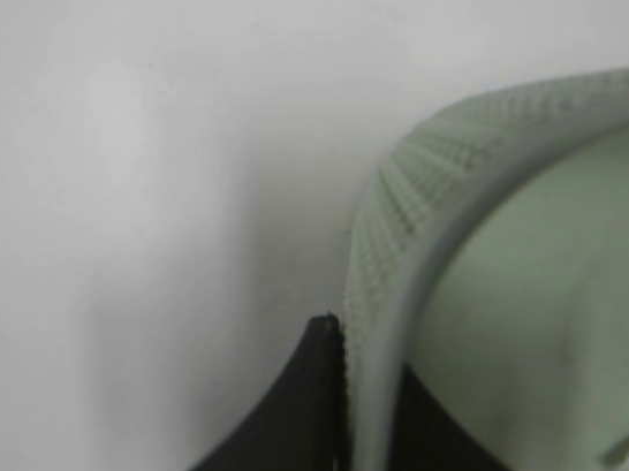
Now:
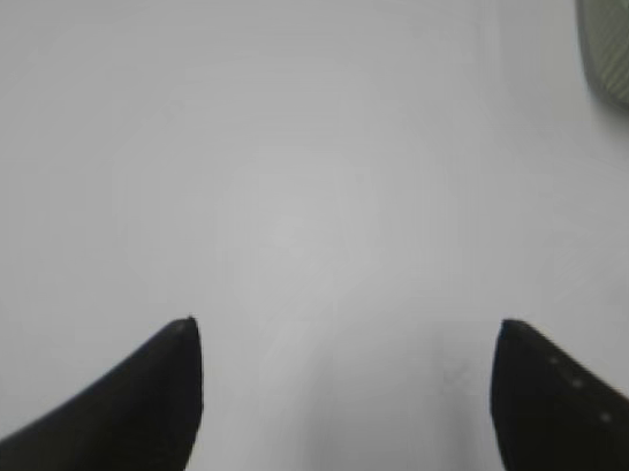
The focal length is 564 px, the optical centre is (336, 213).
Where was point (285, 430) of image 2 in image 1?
out of view
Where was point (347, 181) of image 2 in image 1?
out of view
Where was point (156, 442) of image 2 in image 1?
on the gripper
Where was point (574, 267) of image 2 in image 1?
out of view
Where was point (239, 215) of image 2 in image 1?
out of view
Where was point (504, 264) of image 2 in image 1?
out of view
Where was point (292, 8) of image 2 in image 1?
out of view
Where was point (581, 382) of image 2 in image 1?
on the gripper
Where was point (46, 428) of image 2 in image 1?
on the gripper
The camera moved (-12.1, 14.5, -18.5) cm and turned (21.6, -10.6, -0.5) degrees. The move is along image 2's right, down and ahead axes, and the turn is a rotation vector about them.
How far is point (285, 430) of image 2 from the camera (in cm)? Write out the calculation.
Same point in image 1: out of view, so can't triangulate
Estimated depth ~ 30.9 cm
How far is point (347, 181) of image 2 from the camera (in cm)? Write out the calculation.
Same point in image 1: out of view, so can't triangulate
Estimated depth ~ 34.8 cm
